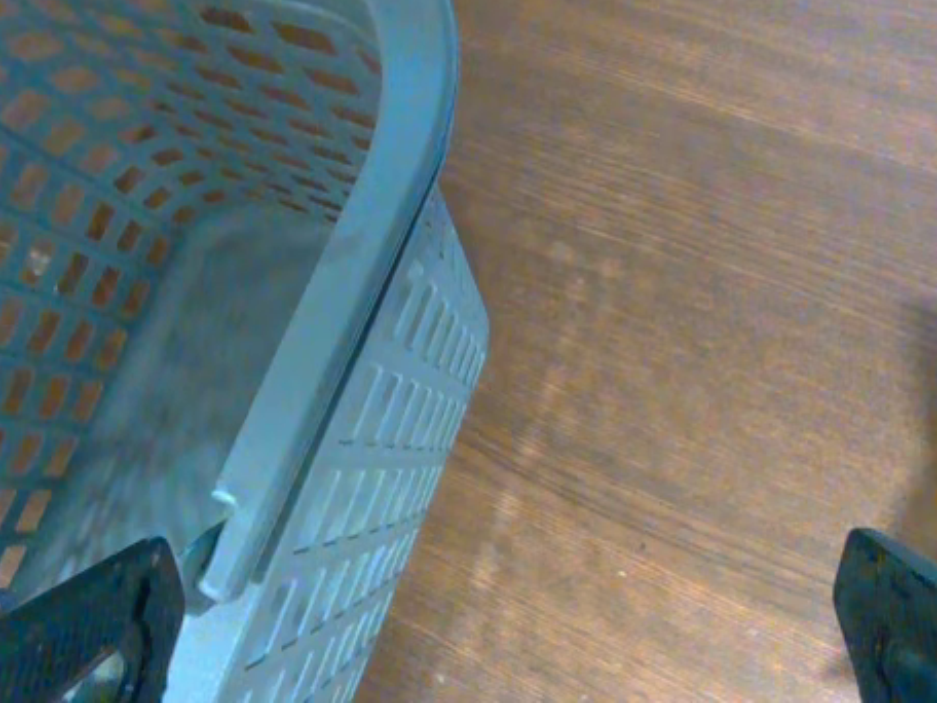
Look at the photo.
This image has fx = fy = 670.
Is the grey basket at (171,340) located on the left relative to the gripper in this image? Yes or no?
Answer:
Yes.
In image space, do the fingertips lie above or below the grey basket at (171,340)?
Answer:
Below.
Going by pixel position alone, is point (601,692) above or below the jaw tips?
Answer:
Below.
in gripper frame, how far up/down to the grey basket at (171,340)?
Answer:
Down by 12.4 cm.
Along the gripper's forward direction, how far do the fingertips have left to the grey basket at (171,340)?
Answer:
~32.0 cm.
